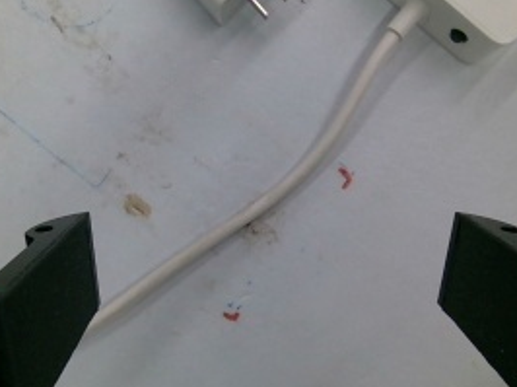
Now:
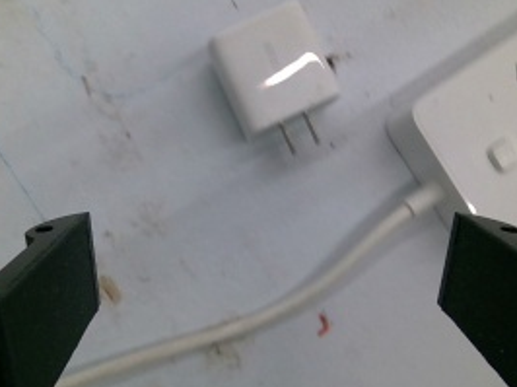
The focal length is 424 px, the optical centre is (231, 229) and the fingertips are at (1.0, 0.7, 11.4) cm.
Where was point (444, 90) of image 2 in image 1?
out of view
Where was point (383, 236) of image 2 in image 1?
[375, 69]
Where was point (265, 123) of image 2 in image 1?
out of view
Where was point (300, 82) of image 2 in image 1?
out of view
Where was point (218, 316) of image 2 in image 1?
[244, 198]
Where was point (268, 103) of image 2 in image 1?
out of view
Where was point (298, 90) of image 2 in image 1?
out of view
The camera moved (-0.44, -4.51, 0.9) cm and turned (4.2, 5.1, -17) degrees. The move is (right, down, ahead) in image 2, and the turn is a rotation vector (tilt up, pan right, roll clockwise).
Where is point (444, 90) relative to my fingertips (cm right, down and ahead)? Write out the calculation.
Match in image 1: out of view, so can't triangulate
Depth by eye ≈ 18.9 cm
Right of the camera = (x - centre x) * depth / focal length = (444 - 231) * 18.9 / 424 = 9.5 cm
Down from the camera = (y - centre y) * depth / focal length = (90 - 229) * 18.9 / 424 = -6.2 cm
Offset = (right, down, depth) - fingertips = (9.5, -6.2, 18.9) - (1.0, 0.7, 11.4) = (8.5, -6.9, 7.5) cm
Is that point where the fingertips would close? no
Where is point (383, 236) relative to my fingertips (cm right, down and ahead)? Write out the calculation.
Match in image 1: (375, 69)
Lens distortion: small
Corrected for the turn = (375, 69) rotated by (-4.2, -5.1, 17) degrees = (366, 148)
Parallax in y = 148 - 236 = -88 px
Pixels from centre = 148 - 229 = -81 px
Depth = (focal length * move down - pixels from centre * move ahead) / parallax = (424 * (-4.51) - (-81) * 0.9) / (-88) = (-1912.24 - (-72.9)) / (-88) = -1839.34 / (-88) = 20.9 cm
Right of the camera = (x - centre x) * depth / focal length = (383 - 231) * 20.9 / 424 = 7.5 cm
Down from the camera = (y - centre y) * depth / focal length = (236 - 229) * 20.9 / 424 = 0.3 cm
Offset = (right, down, depth) - fingertips = (7.5, 0.3, 20.9) - (1.0, 0.7, 11.4) = (6.5, -0.4, 9.5) cm
Is that point where the fingertips would close? no
